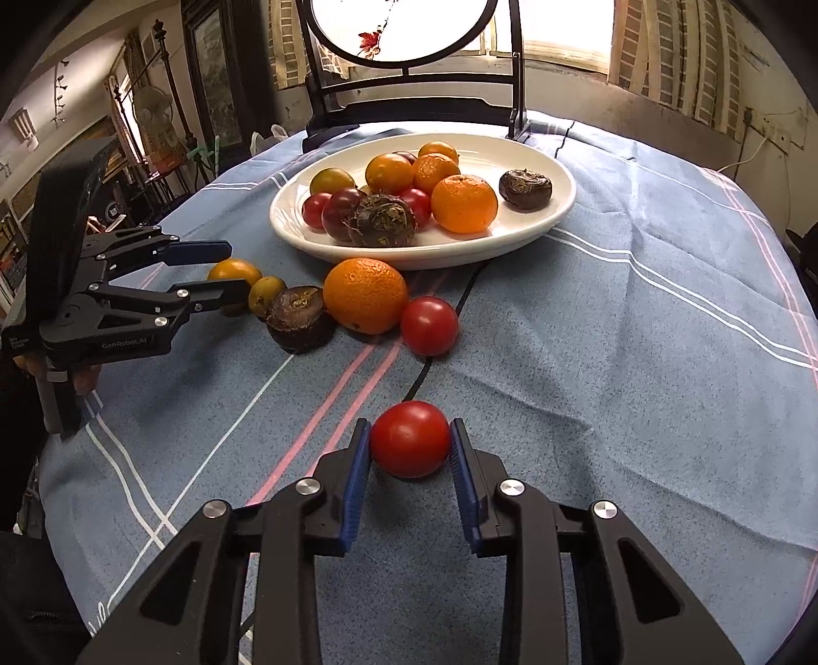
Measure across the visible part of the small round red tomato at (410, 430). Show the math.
Real size: about 3.0 cm
Opposite edges: (410, 400), (410, 479)
Size in the image = 479 - 400 = 79 px
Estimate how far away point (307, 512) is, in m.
0.069
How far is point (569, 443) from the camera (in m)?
0.114
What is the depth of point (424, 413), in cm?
11.3
